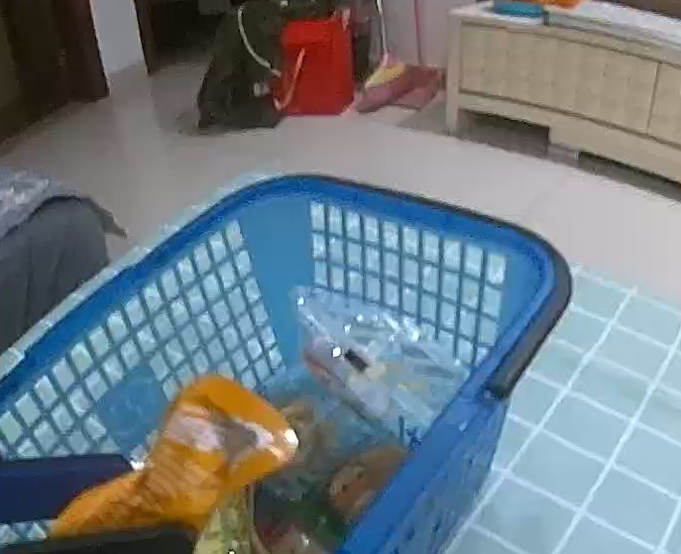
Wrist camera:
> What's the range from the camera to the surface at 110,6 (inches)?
102.7 inches from the camera.
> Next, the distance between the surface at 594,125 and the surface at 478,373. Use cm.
Roughly 144.1 centimeters in a straight line.
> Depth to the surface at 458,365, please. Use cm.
Roughly 22.8 centimeters.
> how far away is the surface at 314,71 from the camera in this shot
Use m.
About 1.865 meters from the camera.
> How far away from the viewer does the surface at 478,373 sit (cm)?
I'd estimate 18.6 centimeters.
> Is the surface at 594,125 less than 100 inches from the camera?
Yes
